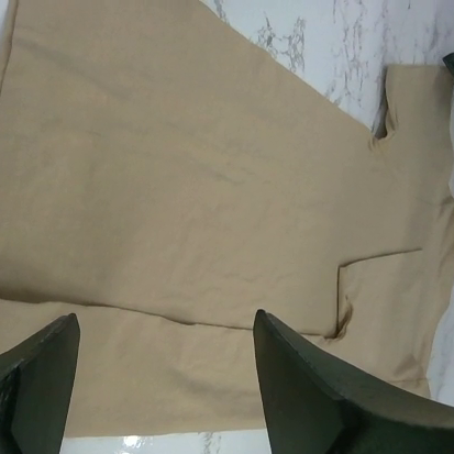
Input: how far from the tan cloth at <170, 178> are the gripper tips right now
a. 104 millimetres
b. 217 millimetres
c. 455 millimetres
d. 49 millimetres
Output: b
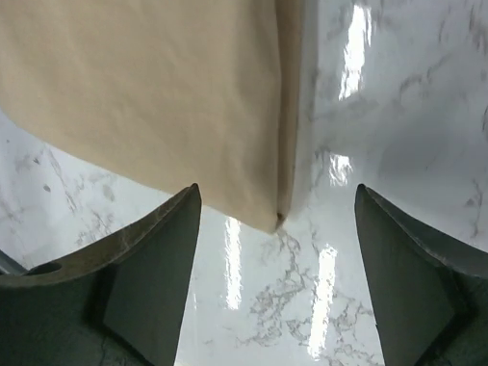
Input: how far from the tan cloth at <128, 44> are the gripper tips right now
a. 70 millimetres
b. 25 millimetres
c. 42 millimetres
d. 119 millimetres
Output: d
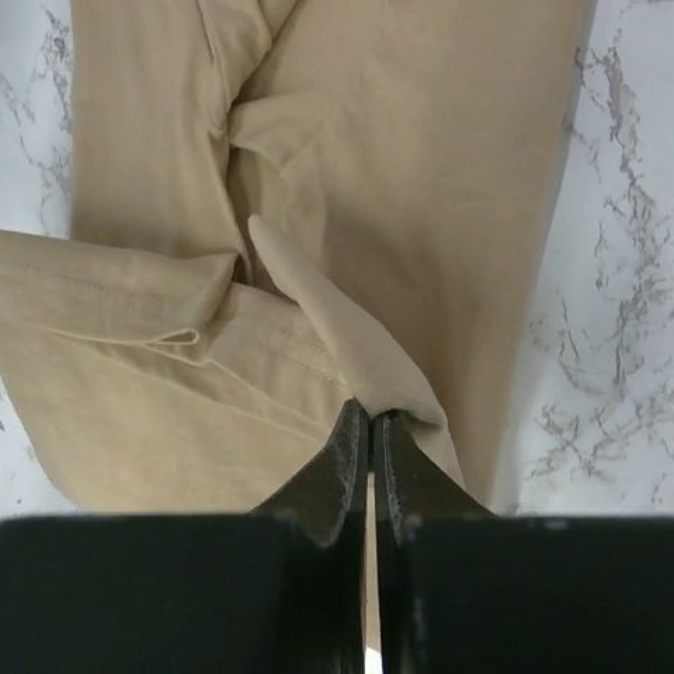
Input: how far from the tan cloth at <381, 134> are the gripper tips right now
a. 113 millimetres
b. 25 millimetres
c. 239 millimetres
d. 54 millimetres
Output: a
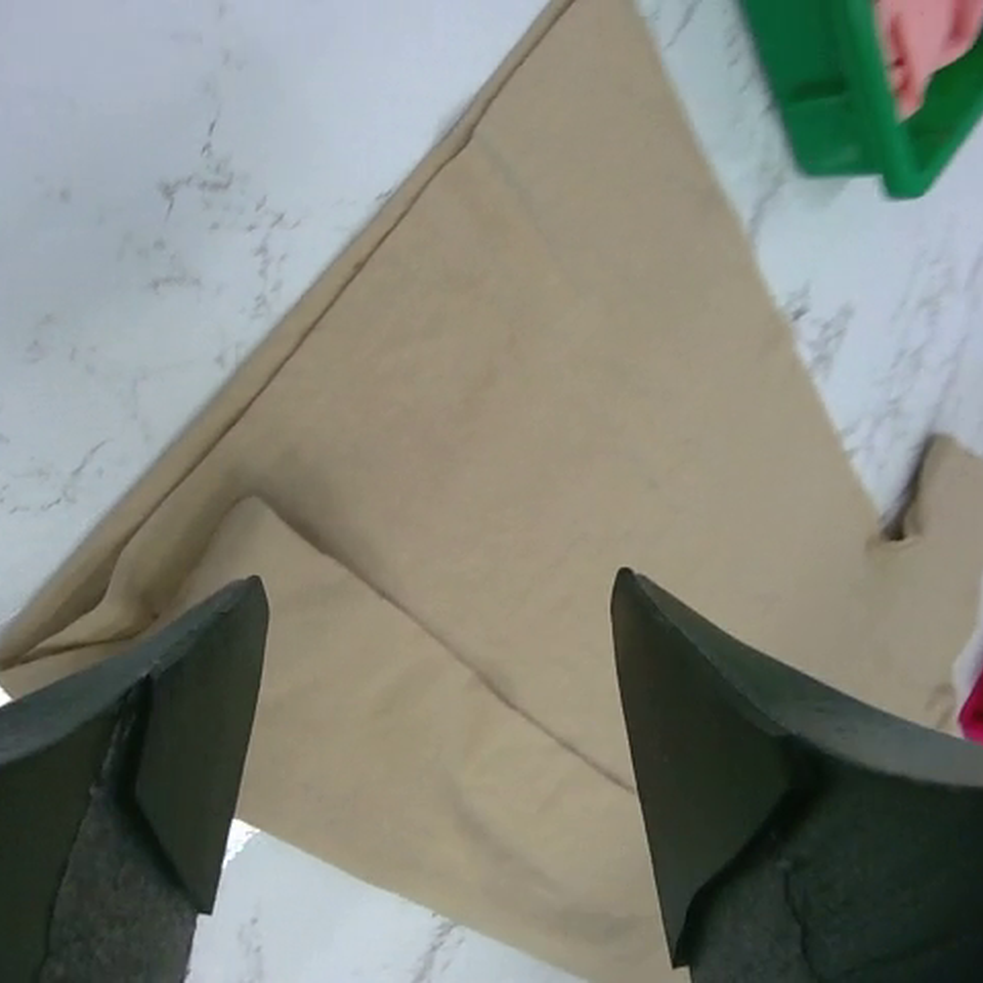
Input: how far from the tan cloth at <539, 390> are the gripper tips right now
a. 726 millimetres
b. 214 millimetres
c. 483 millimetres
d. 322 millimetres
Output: b
